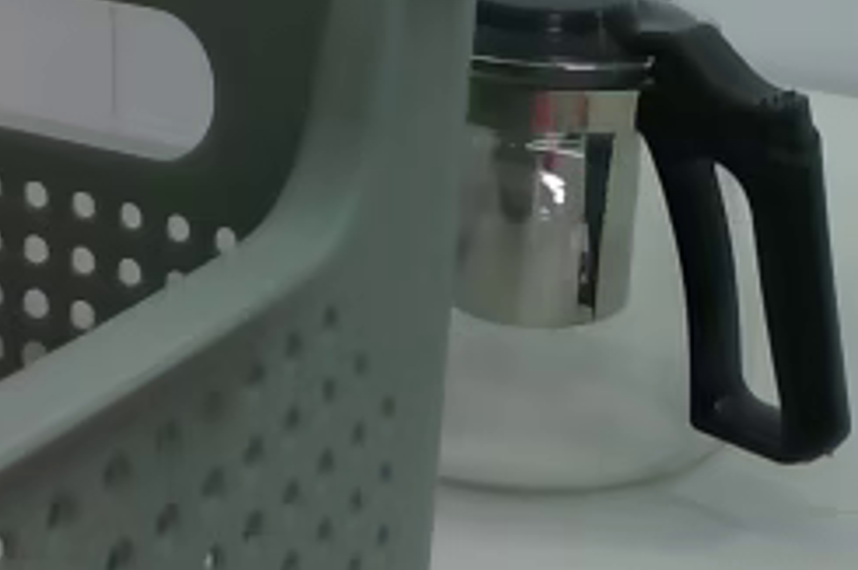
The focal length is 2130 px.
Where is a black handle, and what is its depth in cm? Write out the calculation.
Location: (712, 117)
Endpoints: (710, 25), (789, 462)
Size in pixels = √((789 - 710)² + (462 - 25)²) = 444 px
True size ≈ 11.1 cm
Distance from the camera = focal length × true size / size in pixels = 2130 × 11.1 / 444 = 53.2 cm
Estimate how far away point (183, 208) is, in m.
0.366
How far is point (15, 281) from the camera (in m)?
0.385
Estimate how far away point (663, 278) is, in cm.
58.1
